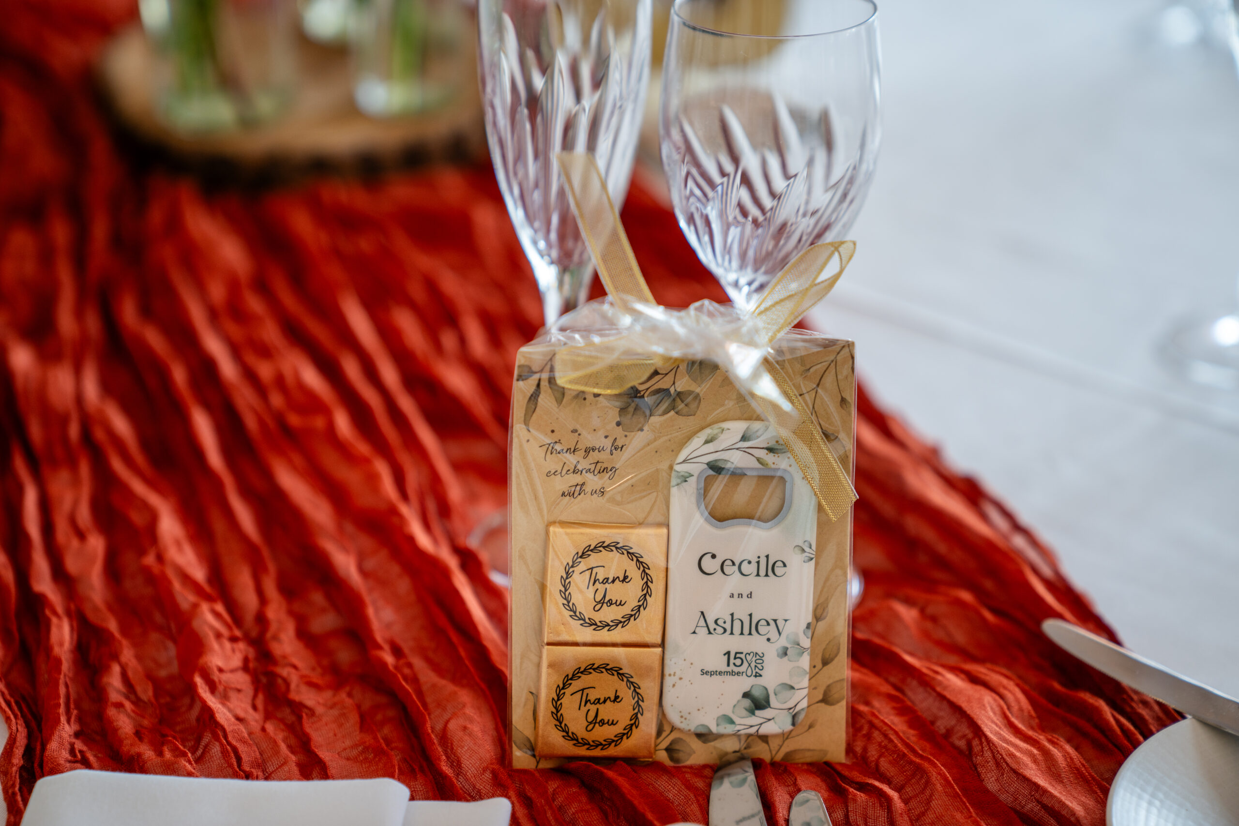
Prompt: With the gripper opened to 5 cm, will the wedding favour box at pixel (677, 565) fit between the fingers?
(A) No
(B) Yes
Response: A

Prompt: Would you mind estimating how wide the white bottle opener at pixel (737, 590) is?
(A) 2.6 cm
(B) 4.2 cm
Response: B

Prompt: From the image, estimate how long the white bottle opener at pixel (737, 590) really is.
(A) 5.7 cm
(B) 9.1 cm
Response: B

